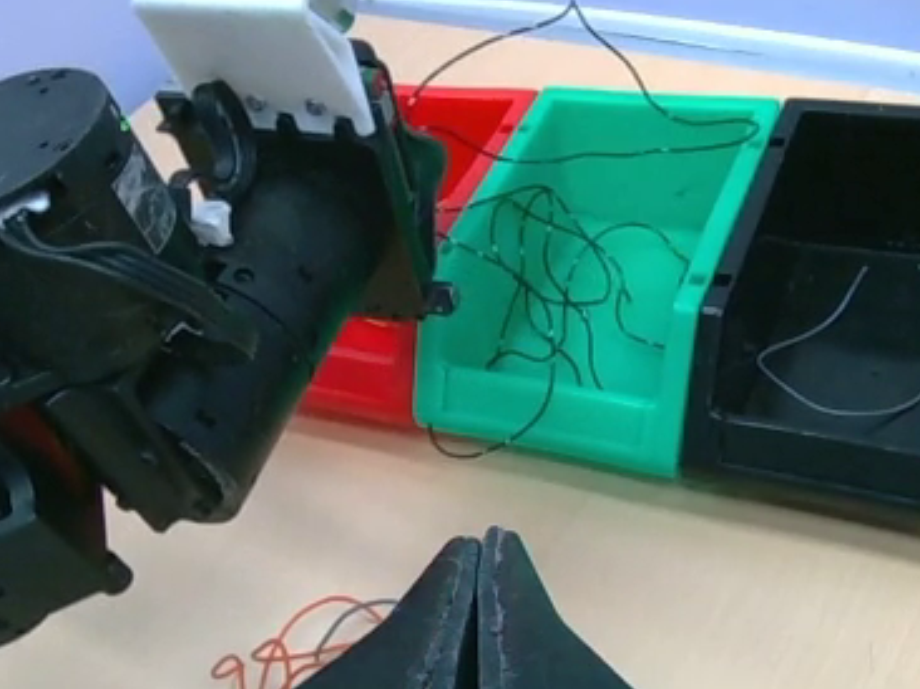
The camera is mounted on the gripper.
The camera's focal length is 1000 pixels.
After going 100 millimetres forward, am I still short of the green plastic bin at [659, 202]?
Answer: Yes.
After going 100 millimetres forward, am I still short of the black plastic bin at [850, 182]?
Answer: Yes.
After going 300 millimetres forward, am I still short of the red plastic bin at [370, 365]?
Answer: No.
